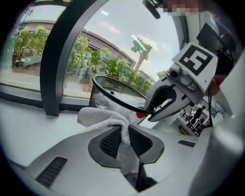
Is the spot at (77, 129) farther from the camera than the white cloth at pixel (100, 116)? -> yes
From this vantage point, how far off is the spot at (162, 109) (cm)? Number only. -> 10.5
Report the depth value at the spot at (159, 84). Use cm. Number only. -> 12.4
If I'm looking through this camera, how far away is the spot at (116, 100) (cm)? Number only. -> 10.9
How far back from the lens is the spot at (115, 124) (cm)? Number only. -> 10.1
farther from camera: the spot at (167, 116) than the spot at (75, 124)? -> no
